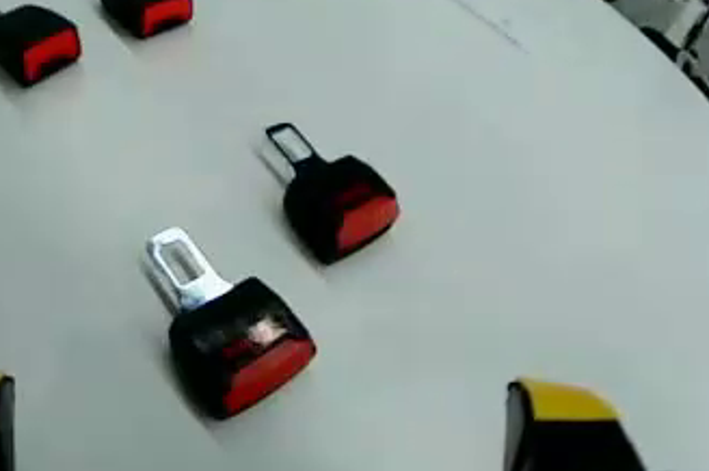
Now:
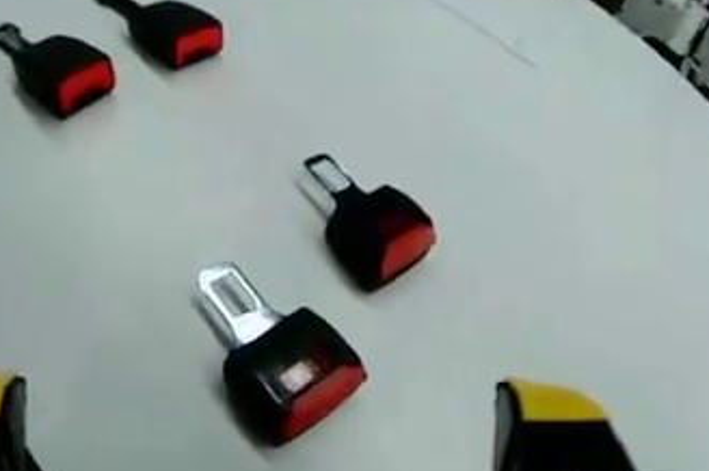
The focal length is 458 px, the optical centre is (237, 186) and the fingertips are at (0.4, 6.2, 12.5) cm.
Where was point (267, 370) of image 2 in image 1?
[210, 341]
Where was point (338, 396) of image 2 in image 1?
[285, 371]
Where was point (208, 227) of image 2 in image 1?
[165, 198]
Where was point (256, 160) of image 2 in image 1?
[217, 130]
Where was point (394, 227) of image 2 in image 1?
[354, 199]
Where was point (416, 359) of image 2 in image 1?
[374, 336]
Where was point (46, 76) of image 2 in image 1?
[13, 45]
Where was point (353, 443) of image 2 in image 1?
[303, 421]
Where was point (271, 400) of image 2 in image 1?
[214, 372]
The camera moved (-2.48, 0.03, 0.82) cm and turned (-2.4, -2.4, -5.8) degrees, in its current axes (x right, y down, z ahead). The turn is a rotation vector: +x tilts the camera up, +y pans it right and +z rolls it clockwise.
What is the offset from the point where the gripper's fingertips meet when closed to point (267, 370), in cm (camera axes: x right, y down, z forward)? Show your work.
Same point in image 1: (210, 341)
Lens distortion: too large to triangulate
Depth by eye ≈ 17.7 cm
Right of the camera ≈ 1.2 cm
Down from the camera ≈ 7.6 cm
From the fingertips = (right, down, depth) - fingertips = (1.2, 7.6, 17.7) - (0.4, 6.2, 12.5) = (0.8, 1.4, 5.2) cm
Between the fingers? no
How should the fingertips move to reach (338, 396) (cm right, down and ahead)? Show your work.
Same point in image 1: (285, 371)
Lens distortion: too large to triangulate
Depth by eye ≈ 17.7 cm
Right of the camera ≈ 4.3 cm
Down from the camera ≈ 9.0 cm
From the fingertips = (right, down, depth) - fingertips = (4.3, 9.0, 17.7) - (0.4, 6.2, 12.5) = (3.9, 2.8, 5.2) cm
Between the fingers? no
